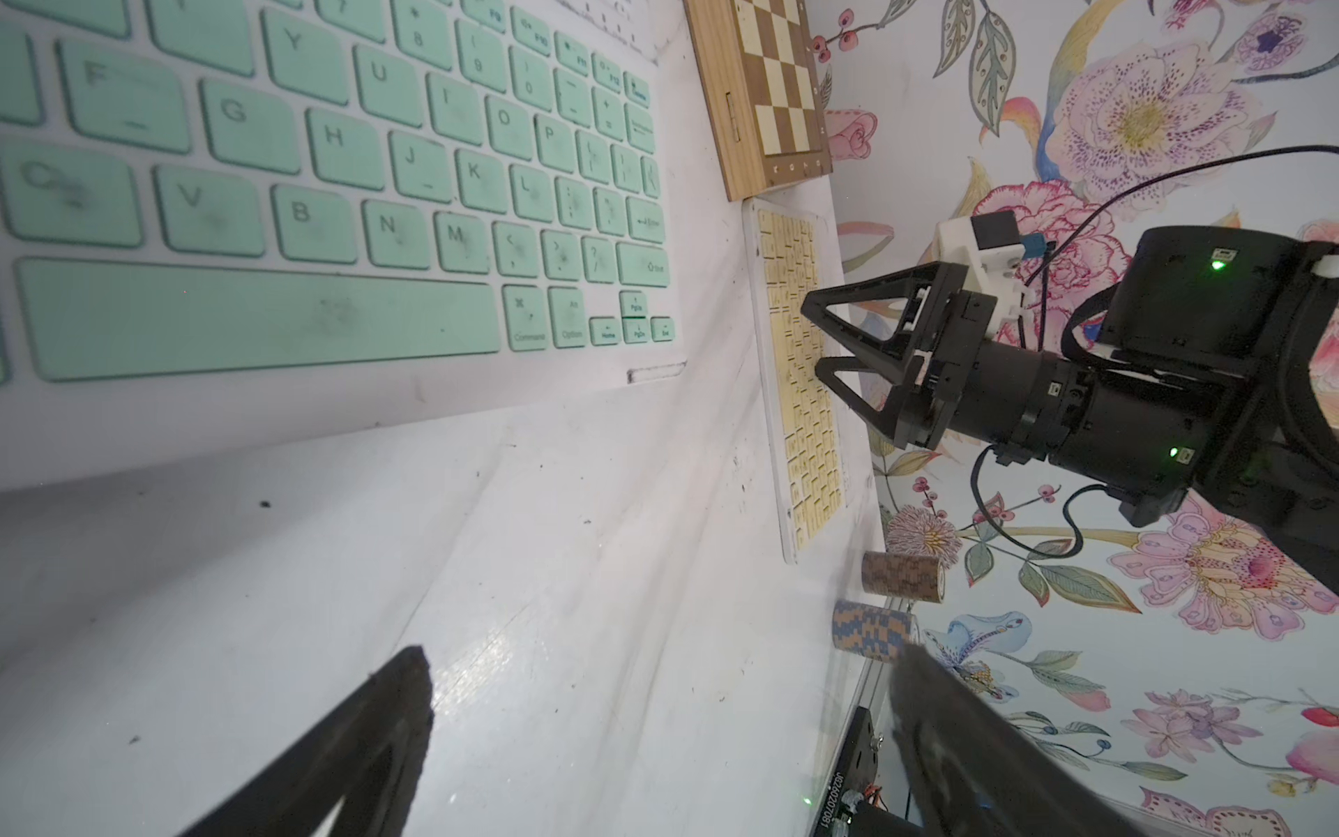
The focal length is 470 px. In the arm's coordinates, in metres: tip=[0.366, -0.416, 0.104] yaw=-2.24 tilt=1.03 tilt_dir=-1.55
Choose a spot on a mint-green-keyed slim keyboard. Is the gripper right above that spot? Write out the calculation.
Mint-green-keyed slim keyboard: pixel (289, 182)
Spot straight below the gripper: (447, 598)
Offset right in the image: about -0.054 m
Offset up in the image: about 0.096 m
Image right, in the arm's axes = (cos(yaw), sin(yaw)) = (cos(-2.24), sin(-2.24)) = (-0.620, -0.784)
Image up, in the arm's axes = (-sin(yaw), cos(yaw)) = (0.784, -0.620)
Move = offset right * image right + offset up * image up = -0.054 * (-0.620, -0.784) + 0.096 * (0.784, -0.620) = (0.109, -0.017) m
Goal = tip + move = (0.366, -0.416) + (0.109, -0.017) = (0.475, -0.433) m
Length of the move = sqrt(0.109^2 + (-0.017)^2) = 0.110 m
Lined up (within 0.02 m)? 0.110 >= 0.02, so no
